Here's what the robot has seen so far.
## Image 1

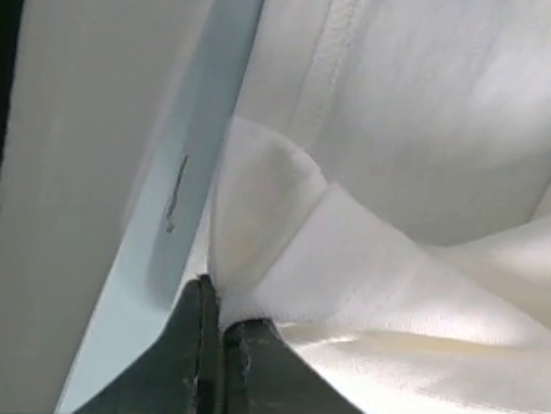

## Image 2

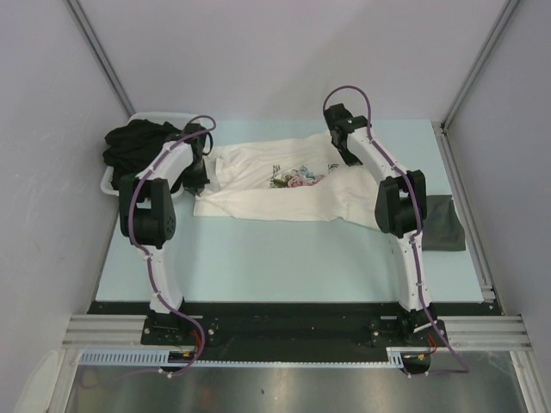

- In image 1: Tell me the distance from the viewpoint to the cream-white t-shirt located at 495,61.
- roughly 16.7cm
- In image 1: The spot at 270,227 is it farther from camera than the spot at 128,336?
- no
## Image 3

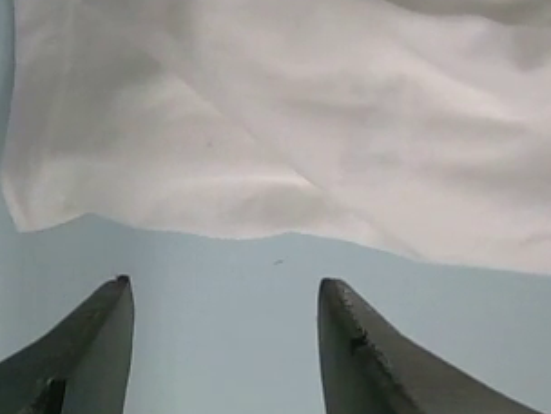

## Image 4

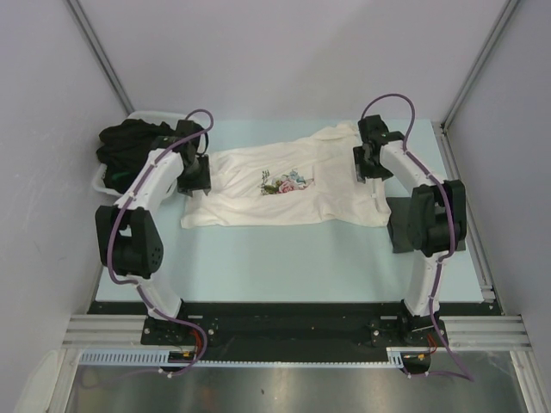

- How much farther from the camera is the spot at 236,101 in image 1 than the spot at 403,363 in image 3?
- 8.3cm
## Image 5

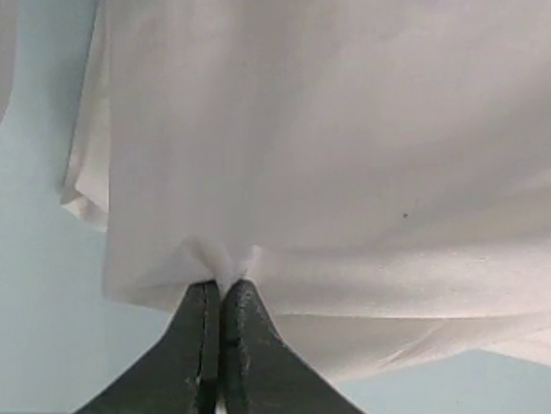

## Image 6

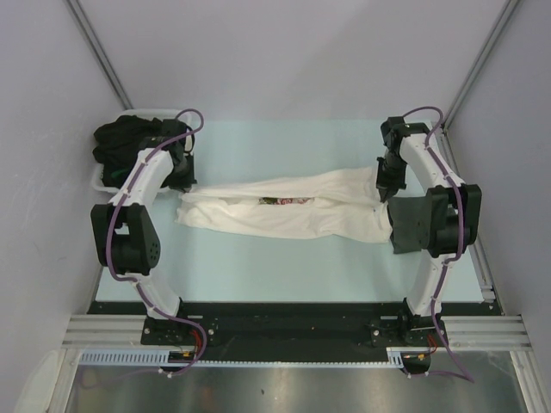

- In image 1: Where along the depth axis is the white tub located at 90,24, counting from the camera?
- roughly 17.4cm
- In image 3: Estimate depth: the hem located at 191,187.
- roughly 24.6cm
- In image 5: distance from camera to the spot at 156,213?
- roughly 21.9cm
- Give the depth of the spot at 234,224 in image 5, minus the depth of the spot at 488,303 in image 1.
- 5.3cm
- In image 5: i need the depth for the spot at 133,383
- roughly 9.0cm
